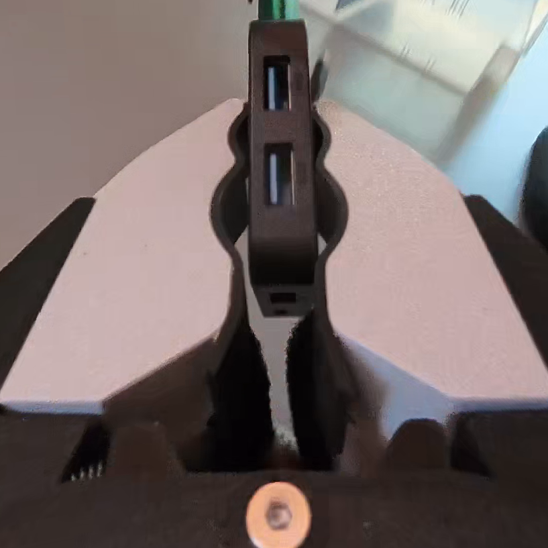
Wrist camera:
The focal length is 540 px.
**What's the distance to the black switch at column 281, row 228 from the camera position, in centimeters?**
Around 10.0 centimeters.

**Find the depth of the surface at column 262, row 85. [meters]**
Around 0.103 meters.

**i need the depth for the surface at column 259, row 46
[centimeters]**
Around 10.3 centimeters.

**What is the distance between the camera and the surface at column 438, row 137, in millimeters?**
Around 352 millimeters.

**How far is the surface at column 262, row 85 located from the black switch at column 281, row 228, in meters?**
Around 0.030 meters.

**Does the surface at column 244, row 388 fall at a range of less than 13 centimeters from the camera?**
No.

